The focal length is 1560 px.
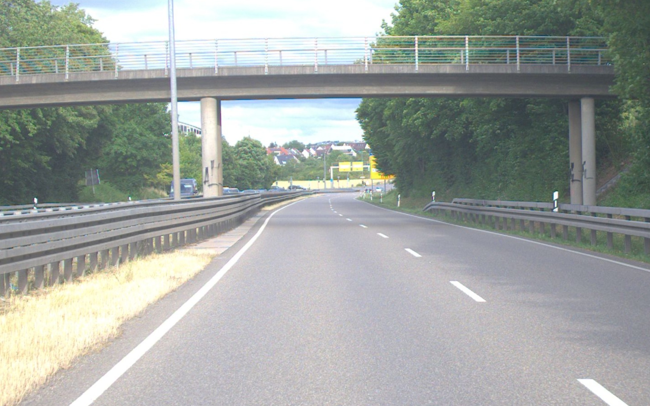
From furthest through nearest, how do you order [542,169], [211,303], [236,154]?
[542,169], [236,154], [211,303]

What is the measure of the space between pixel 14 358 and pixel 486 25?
63639 mm

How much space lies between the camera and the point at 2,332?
49.7 ft

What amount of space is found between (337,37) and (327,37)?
1.19 ft

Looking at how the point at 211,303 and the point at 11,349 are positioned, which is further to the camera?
the point at 211,303

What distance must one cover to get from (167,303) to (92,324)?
12.7 feet

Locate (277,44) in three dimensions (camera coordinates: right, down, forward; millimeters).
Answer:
(-1731, -5688, 56311)

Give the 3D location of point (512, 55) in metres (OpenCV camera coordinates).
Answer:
(8.28, -6.48, 68.82)

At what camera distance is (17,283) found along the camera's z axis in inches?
821

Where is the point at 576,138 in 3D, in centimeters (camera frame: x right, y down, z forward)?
(1071, -272, 6622)

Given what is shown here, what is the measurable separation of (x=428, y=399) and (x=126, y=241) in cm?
1716

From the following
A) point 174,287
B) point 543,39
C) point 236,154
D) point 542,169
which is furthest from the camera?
point 542,169

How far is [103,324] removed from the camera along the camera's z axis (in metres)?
15.8

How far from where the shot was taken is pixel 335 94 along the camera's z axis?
60293 millimetres

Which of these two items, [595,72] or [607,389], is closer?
[607,389]

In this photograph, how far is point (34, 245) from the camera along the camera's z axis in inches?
825

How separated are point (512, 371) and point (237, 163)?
160 ft

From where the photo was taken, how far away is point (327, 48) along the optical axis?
204ft

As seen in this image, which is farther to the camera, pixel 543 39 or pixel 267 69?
pixel 543 39

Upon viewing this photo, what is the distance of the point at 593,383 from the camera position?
11.8m

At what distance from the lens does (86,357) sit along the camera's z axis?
13181 millimetres

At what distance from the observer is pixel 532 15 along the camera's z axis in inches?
2583

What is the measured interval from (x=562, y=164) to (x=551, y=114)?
2.29m
